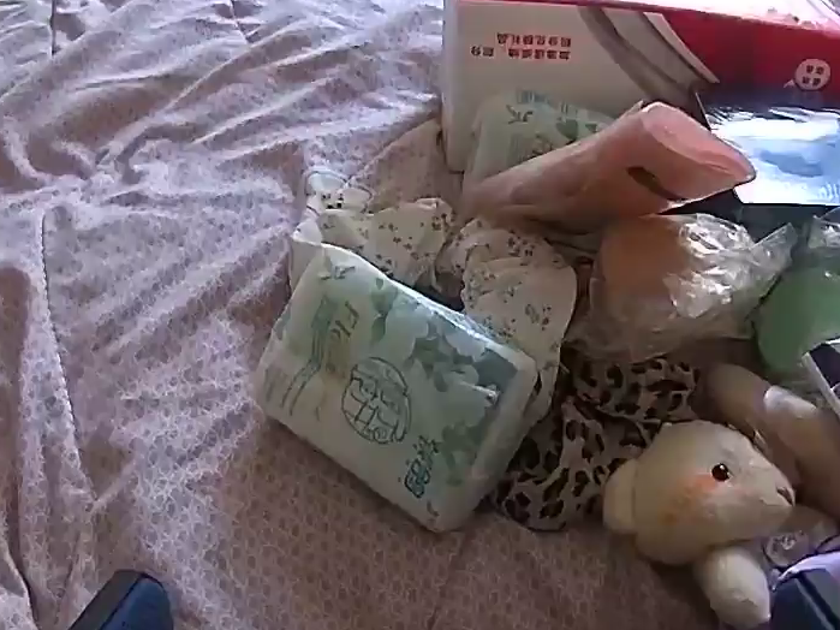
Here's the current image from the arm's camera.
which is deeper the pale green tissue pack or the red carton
In this photo, of the pale green tissue pack and the red carton, the more distant one is the red carton.
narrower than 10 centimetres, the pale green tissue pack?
yes
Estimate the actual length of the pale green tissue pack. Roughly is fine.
At its longest, the pale green tissue pack measures roughly 8 centimetres.
